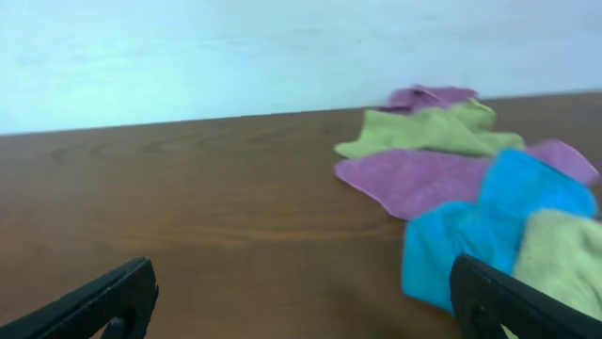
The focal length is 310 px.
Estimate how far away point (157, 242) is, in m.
0.375
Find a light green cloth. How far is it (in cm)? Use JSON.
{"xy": [450, 131], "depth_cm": 41.5}
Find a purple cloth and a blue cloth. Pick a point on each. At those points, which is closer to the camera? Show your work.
Purple cloth: at (417, 98), depth ≈ 53.6 cm
Blue cloth: at (477, 229), depth ≈ 25.4 cm
Comparison: 25.4 < 53.6
Closer: blue cloth
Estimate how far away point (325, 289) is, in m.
0.300
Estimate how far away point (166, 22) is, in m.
0.573
